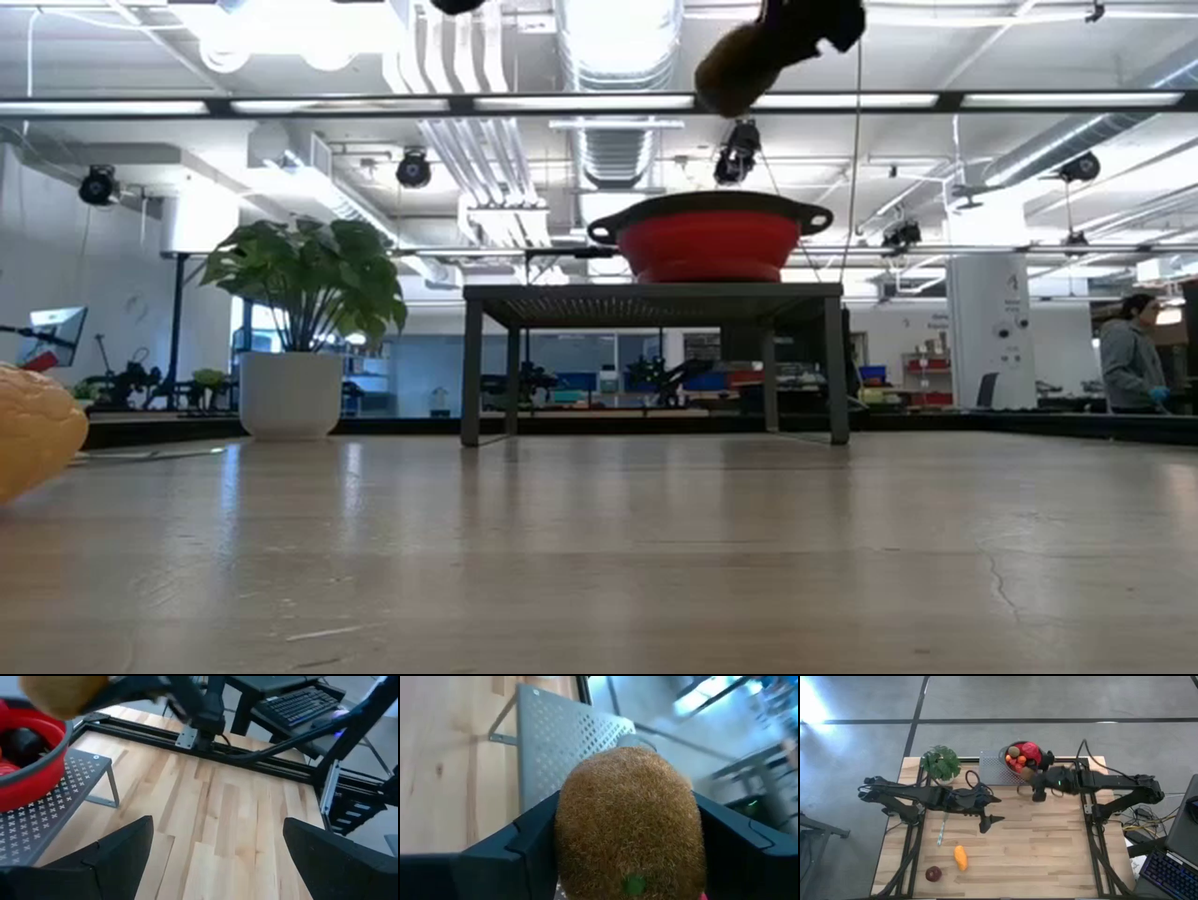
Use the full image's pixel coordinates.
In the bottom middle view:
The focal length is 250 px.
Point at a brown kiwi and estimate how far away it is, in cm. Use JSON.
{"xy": [628, 820], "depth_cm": 7.2}
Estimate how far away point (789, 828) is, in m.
2.097
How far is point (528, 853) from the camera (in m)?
0.061
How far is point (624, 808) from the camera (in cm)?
7.3
